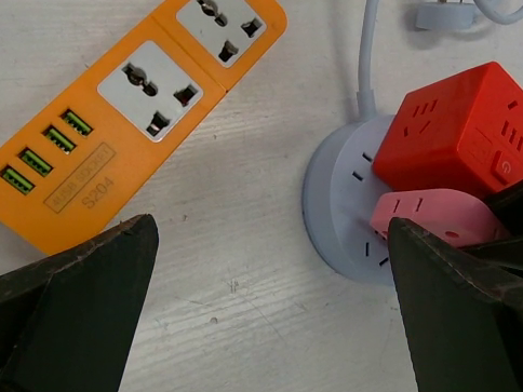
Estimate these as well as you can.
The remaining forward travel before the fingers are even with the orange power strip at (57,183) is 0.8 in.
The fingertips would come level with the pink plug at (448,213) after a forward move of 0.8 in.
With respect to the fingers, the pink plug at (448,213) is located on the right.
